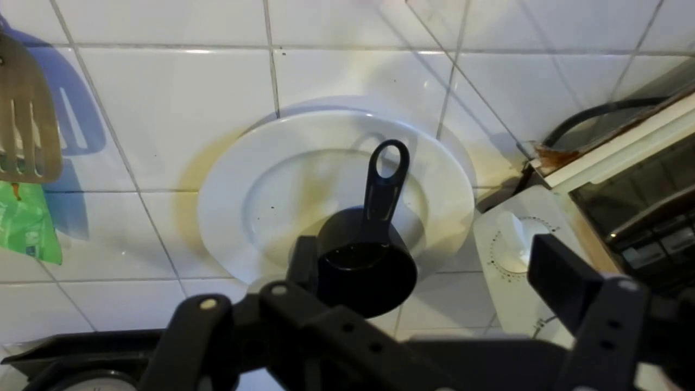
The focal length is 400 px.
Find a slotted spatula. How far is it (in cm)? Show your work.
Pixel: (30, 142)
Opposite edges: (30, 54), (30, 182)
Span in the image = 182 - 54 = 128 px
Physical span ≈ 7.6 cm
Distance = focal length * physical span / span in the image = 400 * 7.6 / 128 = 23.8 cm
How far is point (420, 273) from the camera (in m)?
0.36
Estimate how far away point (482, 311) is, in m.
0.45
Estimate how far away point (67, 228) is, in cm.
32.8
